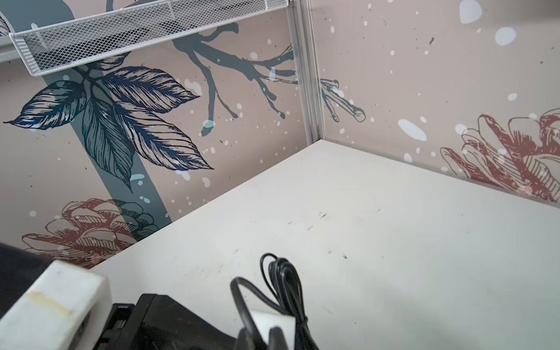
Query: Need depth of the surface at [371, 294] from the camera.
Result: Along the camera's viewing axis, the surface at [371, 294] is 0.340 m out.
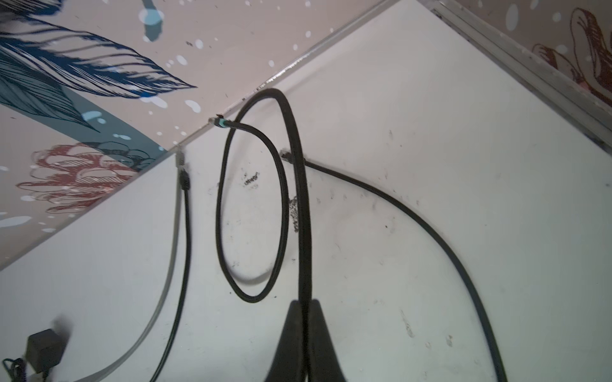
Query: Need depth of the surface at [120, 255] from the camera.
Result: Along the camera's viewing axis, the surface at [120, 255] is 0.372 m out.
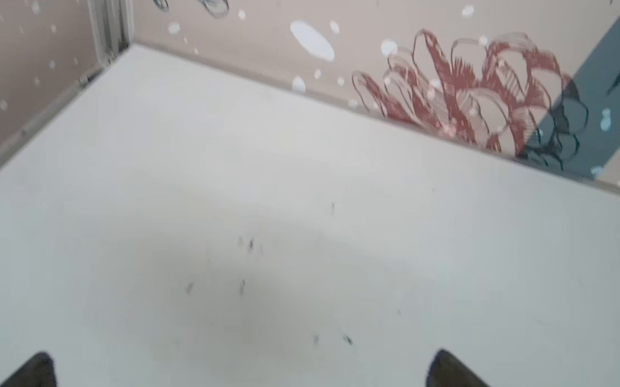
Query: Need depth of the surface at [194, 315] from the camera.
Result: Along the camera's viewing axis, the surface at [194, 315] is 0.270 m out.
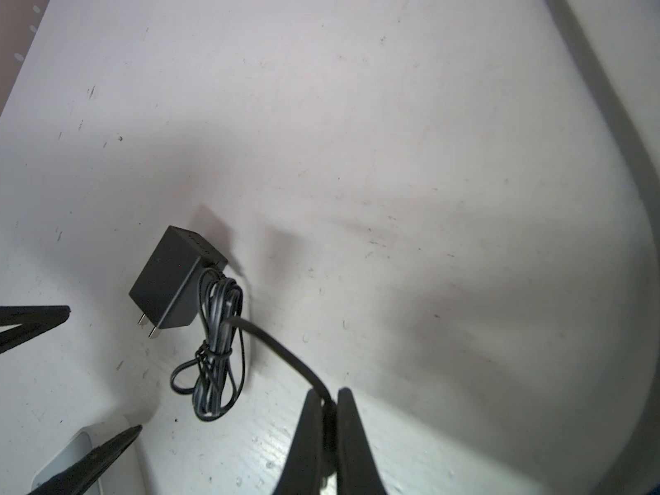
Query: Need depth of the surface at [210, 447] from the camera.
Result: Along the camera's viewing axis, the surface at [210, 447] is 0.163 m out.
